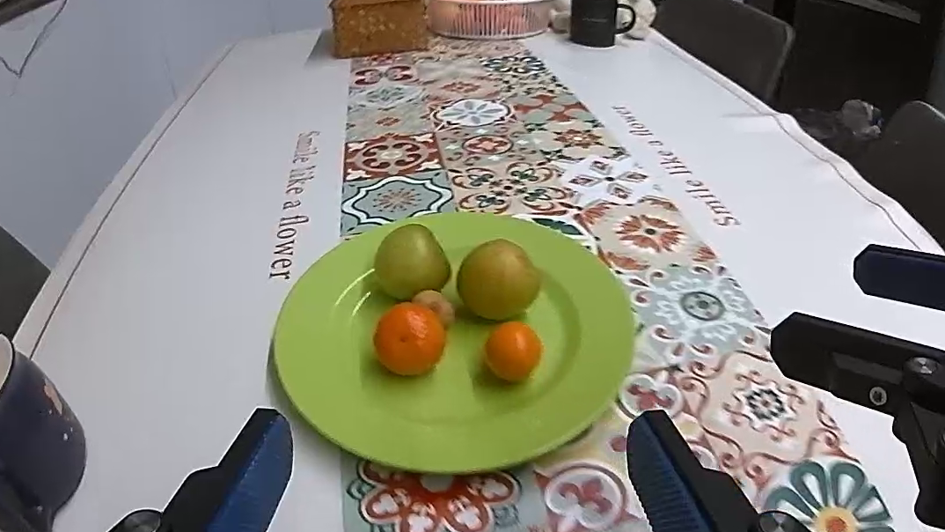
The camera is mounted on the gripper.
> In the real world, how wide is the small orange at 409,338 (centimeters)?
3.9
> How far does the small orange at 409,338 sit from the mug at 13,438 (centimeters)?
22.7
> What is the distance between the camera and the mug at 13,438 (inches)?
7.8
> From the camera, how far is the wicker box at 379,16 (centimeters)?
80.4
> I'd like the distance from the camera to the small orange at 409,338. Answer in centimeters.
29.0
